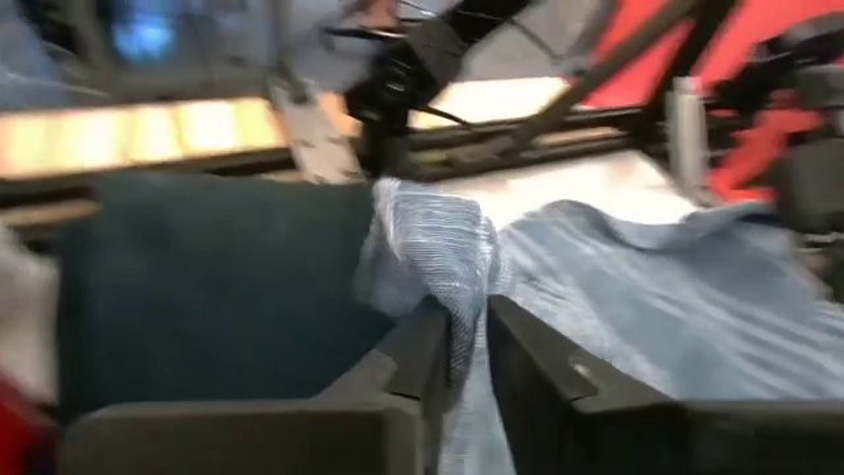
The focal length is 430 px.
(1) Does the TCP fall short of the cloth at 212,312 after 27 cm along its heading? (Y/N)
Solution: N
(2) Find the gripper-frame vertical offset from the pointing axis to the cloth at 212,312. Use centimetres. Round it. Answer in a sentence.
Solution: The up/down move of the end effector in its own frame that lines it up with the cloth at 212,312 is 7 cm down.
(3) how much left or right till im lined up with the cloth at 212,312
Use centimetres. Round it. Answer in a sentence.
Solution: The left/right displacement of the cloth at 212,312 relative to the tool tip is 14 cm to the left.
